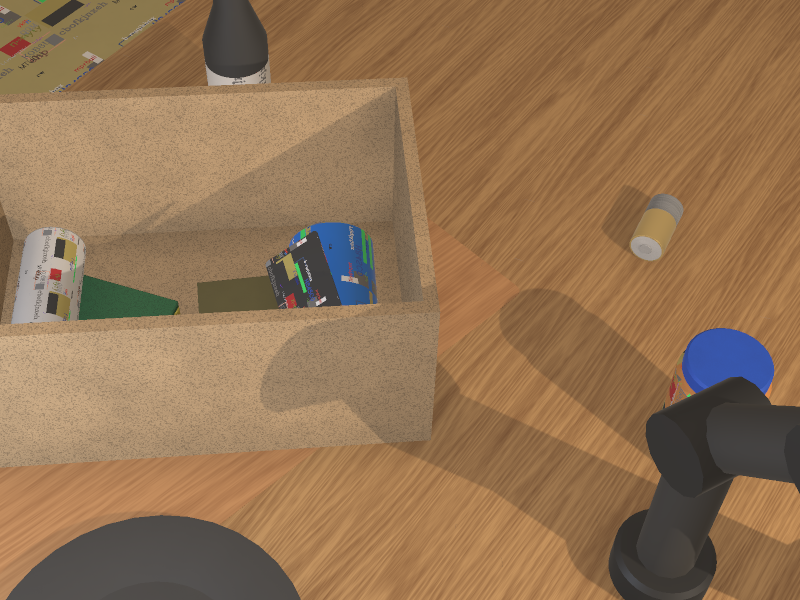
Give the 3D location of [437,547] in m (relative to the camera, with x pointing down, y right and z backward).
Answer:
(0.193, 0.029, -0.932)

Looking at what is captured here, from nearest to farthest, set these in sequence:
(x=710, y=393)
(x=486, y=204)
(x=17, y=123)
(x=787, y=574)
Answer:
(x=710, y=393) < (x=787, y=574) < (x=17, y=123) < (x=486, y=204)

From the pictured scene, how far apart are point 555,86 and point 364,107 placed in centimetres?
32.4

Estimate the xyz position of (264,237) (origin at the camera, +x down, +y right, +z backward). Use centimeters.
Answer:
(-5.9, -12.8, -113.1)

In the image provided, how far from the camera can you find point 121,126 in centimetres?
102.7

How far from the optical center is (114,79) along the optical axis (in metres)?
1.276

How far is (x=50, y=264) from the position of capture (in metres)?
1.005

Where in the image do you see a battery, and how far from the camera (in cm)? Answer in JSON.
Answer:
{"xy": [656, 227], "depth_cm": 110.9}

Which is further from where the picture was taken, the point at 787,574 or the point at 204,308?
the point at 204,308

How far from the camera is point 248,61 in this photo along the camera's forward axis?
43.14 inches

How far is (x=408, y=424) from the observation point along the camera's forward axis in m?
0.973

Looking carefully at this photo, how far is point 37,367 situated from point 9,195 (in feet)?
0.875

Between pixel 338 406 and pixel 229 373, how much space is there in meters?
0.097

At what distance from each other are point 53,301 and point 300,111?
0.862 ft

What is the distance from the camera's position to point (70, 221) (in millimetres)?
1111

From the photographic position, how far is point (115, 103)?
3.303 feet

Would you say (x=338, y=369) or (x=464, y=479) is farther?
(x=464, y=479)

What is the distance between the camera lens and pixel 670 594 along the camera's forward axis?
0.874m
